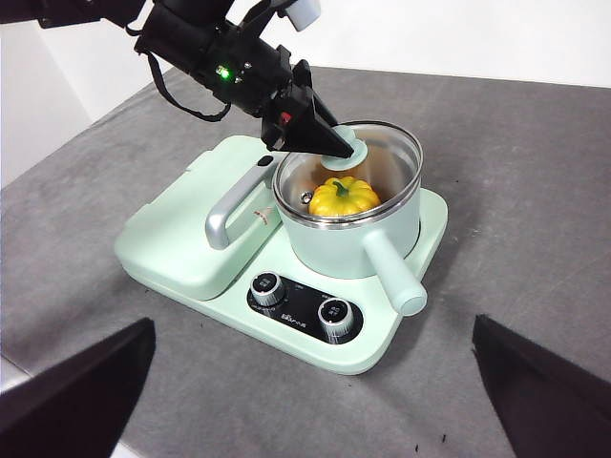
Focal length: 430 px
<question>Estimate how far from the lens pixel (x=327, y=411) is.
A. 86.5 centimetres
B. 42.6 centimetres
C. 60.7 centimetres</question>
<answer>B</answer>
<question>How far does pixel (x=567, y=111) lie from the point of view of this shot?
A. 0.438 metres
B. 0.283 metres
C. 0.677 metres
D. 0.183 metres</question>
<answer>C</answer>
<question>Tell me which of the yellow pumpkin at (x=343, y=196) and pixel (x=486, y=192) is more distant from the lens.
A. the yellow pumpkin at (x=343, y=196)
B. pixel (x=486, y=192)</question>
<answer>B</answer>
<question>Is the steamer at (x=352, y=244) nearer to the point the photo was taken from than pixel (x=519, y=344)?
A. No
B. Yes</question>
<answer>A</answer>
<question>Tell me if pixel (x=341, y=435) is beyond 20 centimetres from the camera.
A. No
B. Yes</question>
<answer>B</answer>
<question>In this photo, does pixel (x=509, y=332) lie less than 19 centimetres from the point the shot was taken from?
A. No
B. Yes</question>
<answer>B</answer>
